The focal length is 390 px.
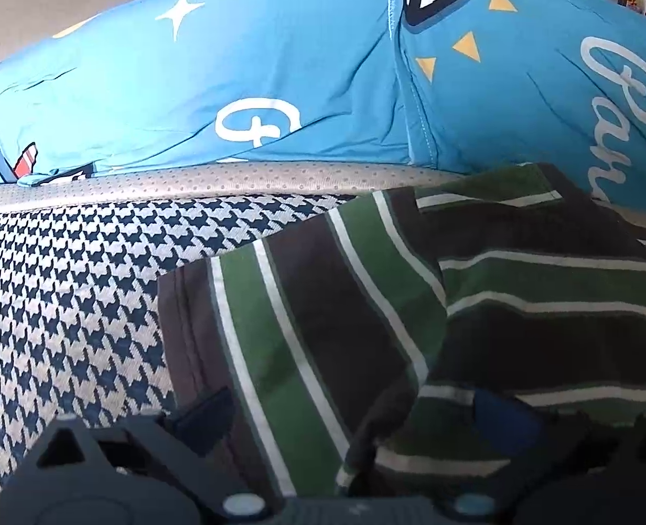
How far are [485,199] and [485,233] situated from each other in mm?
28

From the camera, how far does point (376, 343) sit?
190mm

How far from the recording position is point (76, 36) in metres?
0.308

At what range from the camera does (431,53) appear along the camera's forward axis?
0.252 metres

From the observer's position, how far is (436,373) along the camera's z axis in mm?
167

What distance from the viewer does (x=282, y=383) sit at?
0.183 metres

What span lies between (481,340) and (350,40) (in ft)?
0.758

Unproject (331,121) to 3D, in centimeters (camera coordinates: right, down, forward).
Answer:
(0.5, -11.1, 29.5)

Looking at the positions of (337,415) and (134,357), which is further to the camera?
(134,357)

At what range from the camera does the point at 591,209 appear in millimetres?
225

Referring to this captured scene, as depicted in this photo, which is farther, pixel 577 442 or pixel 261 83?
pixel 261 83

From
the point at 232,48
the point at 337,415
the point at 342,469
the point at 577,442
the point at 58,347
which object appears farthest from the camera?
the point at 232,48

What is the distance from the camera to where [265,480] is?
0.495 ft

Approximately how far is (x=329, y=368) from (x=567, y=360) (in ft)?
0.402

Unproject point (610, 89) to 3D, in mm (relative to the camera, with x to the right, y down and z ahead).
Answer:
(217, -142, 222)

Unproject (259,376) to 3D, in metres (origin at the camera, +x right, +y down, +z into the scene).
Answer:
(-0.032, 0.056, 0.186)

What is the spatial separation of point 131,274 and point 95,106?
21.7 centimetres

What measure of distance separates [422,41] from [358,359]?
227 mm

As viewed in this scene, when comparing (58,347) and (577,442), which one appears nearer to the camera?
(577,442)

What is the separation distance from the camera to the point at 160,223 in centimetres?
29.3

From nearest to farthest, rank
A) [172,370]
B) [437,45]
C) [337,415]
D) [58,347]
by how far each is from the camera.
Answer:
[337,415] < [172,370] < [58,347] < [437,45]

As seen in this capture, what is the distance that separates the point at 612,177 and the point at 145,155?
421 millimetres

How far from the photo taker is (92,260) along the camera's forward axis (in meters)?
0.273
